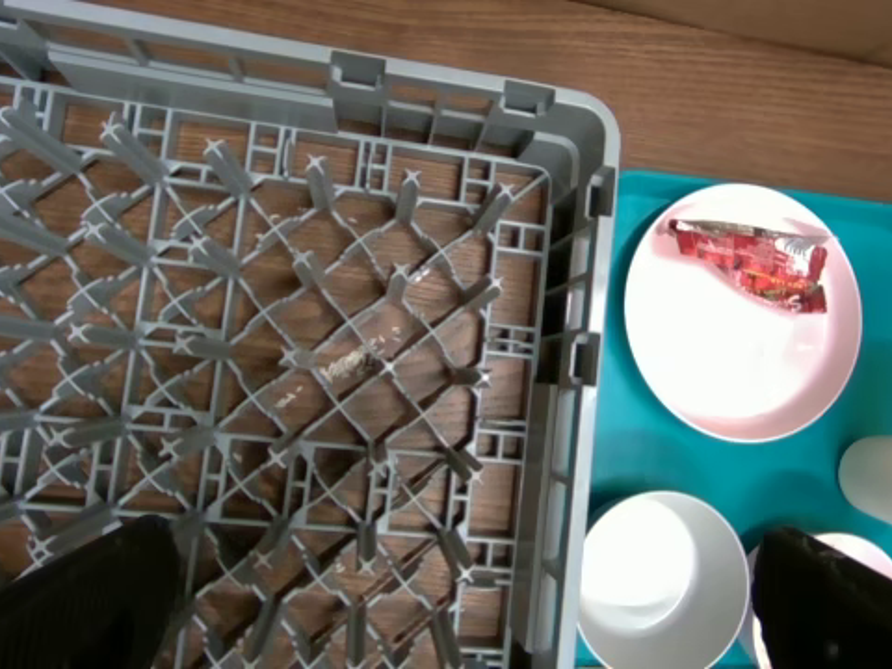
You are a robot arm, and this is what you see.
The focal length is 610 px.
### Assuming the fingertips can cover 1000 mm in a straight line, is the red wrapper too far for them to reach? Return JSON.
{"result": false}

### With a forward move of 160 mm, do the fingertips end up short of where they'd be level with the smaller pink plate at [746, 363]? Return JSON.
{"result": true}

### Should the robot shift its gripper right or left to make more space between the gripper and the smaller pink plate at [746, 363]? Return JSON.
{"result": "left"}

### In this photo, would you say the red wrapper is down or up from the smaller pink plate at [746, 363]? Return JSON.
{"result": "up"}

